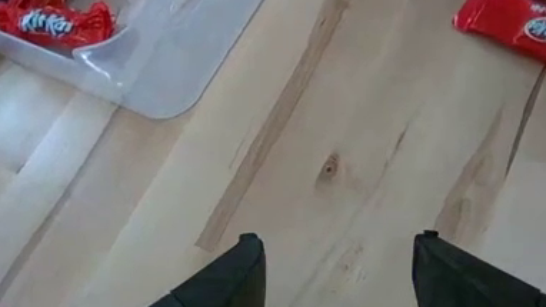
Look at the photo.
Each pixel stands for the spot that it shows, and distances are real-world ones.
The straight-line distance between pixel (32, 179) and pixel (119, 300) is 10.3 cm.
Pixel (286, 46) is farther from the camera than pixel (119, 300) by 4.6 cm.
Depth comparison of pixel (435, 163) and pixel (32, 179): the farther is pixel (32, 179).
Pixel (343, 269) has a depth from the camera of 22.4 cm.
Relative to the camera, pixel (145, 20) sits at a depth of 32.3 cm.
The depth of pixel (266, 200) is 24.9 cm.
